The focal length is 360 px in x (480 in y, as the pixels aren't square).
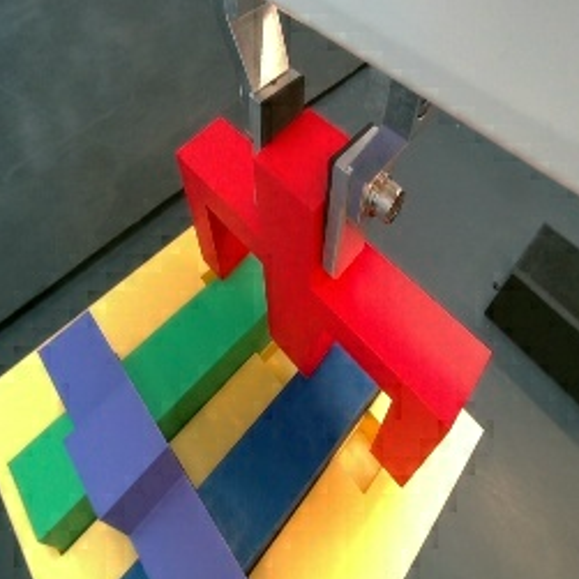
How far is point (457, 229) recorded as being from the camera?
0.386 metres

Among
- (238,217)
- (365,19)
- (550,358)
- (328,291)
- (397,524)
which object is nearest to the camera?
(365,19)

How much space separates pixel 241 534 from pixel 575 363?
283 millimetres

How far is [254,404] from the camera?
22.7 cm

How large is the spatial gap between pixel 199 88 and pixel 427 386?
334 mm

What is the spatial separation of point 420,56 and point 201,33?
358 millimetres

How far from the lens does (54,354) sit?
188 millimetres

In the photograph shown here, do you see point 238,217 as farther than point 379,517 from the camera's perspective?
No

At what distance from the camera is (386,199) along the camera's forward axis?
0.112m

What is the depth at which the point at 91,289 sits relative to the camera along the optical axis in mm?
320

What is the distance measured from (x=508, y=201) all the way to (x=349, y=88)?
0.738 ft

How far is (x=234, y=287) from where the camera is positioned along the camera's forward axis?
0.233 metres

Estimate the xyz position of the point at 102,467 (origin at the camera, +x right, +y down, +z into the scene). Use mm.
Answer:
(-71, 51, 135)

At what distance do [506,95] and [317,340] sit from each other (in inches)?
4.93

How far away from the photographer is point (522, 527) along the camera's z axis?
257 millimetres

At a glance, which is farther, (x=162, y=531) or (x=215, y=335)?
(x=215, y=335)

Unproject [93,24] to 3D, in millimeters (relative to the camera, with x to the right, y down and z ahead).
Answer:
(-171, -174, 310)

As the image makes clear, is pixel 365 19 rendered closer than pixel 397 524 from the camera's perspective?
Yes

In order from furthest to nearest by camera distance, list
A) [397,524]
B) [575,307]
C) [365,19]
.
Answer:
[575,307] > [397,524] > [365,19]

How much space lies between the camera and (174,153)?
36.3 centimetres

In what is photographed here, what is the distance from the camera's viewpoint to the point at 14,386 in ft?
0.727

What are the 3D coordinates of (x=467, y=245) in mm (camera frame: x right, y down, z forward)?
(184, -34, 375)

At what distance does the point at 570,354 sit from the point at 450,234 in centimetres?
13.5
